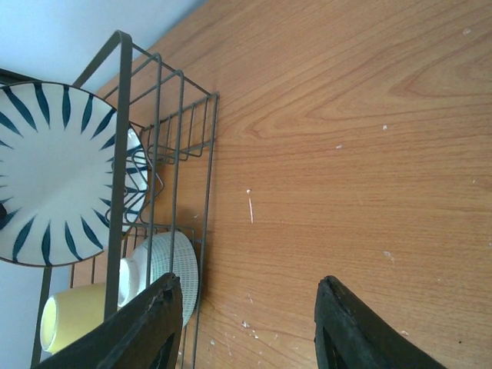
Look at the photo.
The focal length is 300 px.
Prompt: Looking at a transparency of this image from the side where it reads correctly, is the white dark-striped plate at (x=57, y=127) to the left or right?
Response: Left.

Prompt: Which half of the photo, left or right, would you crop off to keep the white dark-striped plate at (x=57, y=127)?
Response: Right.

